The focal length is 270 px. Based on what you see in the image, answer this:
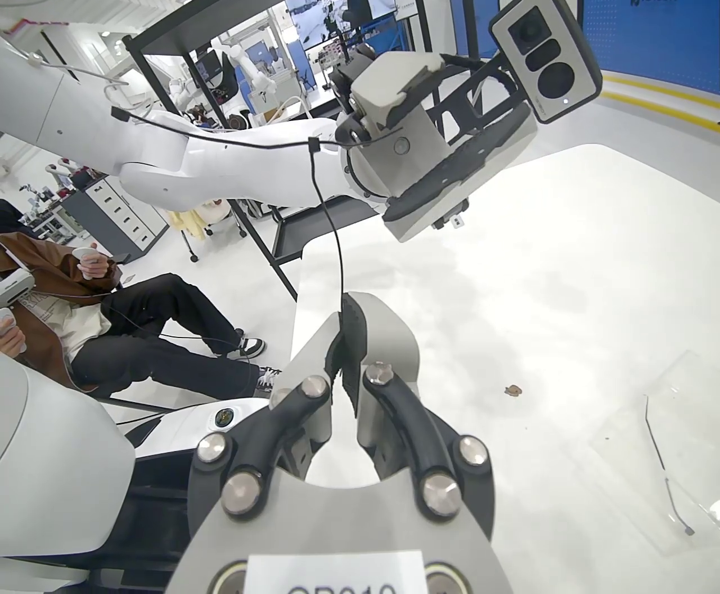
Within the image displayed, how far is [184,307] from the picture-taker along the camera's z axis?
1022 millimetres

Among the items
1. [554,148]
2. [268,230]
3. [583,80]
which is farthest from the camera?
[268,230]

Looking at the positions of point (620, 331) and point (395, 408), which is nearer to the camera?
point (395, 408)

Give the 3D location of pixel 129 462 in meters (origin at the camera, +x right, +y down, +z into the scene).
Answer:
(-0.313, 0.227, 0.380)

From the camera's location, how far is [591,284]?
11.19 inches

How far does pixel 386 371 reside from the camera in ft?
0.298

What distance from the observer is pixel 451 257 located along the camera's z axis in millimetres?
387

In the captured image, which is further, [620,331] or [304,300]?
[304,300]

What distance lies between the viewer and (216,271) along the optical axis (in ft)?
6.367

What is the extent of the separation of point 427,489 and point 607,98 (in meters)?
2.715

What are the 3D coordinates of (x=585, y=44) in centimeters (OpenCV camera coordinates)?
(12.1, -13.2, 11.9)

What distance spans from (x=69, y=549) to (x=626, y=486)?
1.886 feet

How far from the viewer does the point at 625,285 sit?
0.882ft

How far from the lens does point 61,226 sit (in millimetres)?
2791

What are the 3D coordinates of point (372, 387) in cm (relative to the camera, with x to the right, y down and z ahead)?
(0.7, 2.8, 8.7)

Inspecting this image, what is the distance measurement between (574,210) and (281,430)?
0.467 metres

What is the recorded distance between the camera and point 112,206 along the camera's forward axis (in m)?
2.530

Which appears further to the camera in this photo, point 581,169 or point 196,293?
point 196,293

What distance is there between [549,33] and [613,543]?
30.4 centimetres

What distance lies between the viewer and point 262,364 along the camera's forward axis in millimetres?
1214

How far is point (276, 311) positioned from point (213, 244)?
4.111 ft

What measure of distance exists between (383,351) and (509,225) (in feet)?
1.258

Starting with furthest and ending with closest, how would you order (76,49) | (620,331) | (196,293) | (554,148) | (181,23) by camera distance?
(76,49) > (554,148) > (196,293) > (181,23) > (620,331)
